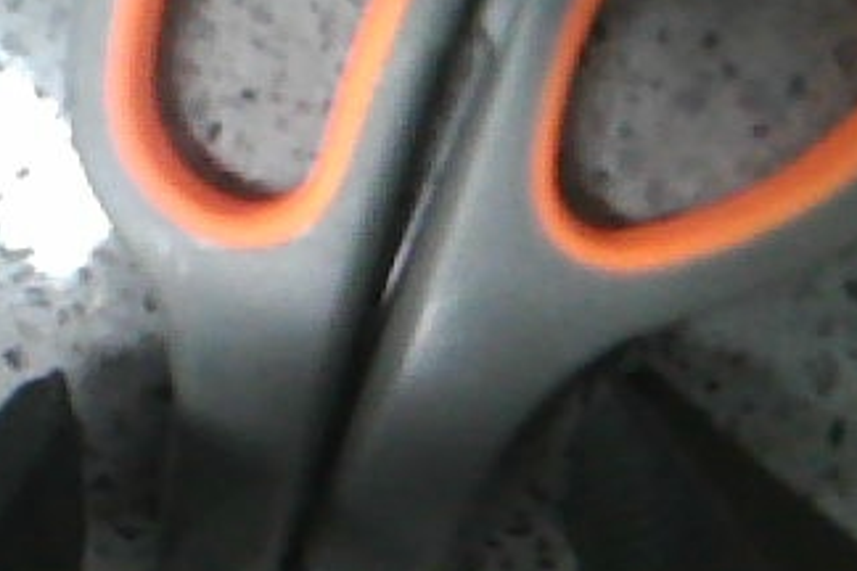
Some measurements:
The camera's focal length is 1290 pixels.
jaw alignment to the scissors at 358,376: Right by 0.0 in and up by 0.4 in.
